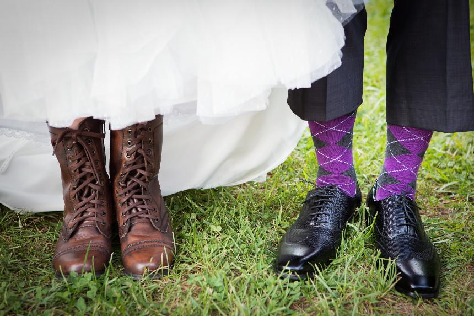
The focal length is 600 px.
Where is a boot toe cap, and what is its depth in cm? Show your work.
Position in the image: (81, 261)
Edge pixels: (53, 263), (109, 258)
Apparent size = √((109 − 53)² + (263 − 258)²) = 56 px
True size ≈ 9.4 cm
Distance from the camera = focal length × true size ÷ apparent size = 600 × 9.4 ÷ 56 = 100.7 cm
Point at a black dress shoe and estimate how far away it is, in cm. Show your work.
Position in the image: (405, 244)
Edge pixels: (376, 184), (430, 298)
Apparent size = √((430 − 376)² + (298 − 184)²) = 126 px
True size ≈ 21.6 cm
Distance from the camera = focal length × true size ÷ apparent size = 600 × 21.6 ÷ 126 = 102.9 cm
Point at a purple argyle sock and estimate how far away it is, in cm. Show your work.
Position in the image: (334, 153)
Edge pixels: (331, 121), (345, 193)
Apparent size = √((345 − 331)² + (193 − 121)²) = 73 px
True size ≈ 13.7 cm
Distance from the camera = focal length × true size ÷ apparent size = 600 × 13.7 ÷ 73 = 112.6 cm
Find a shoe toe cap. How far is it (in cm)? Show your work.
Position in the image: (302, 257)
Edge pixels: (276, 258), (335, 255)
Apparent size = √((335 − 276)² + (258 − 255)²) = 59 px
True size ≈ 9.9 cm
Distance from the camera = focal length × true size ÷ apparent size = 600 × 9.9 ÷ 59 = 100.7 cm
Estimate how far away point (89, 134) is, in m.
1.034
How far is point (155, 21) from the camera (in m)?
0.916
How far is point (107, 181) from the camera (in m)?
1.093
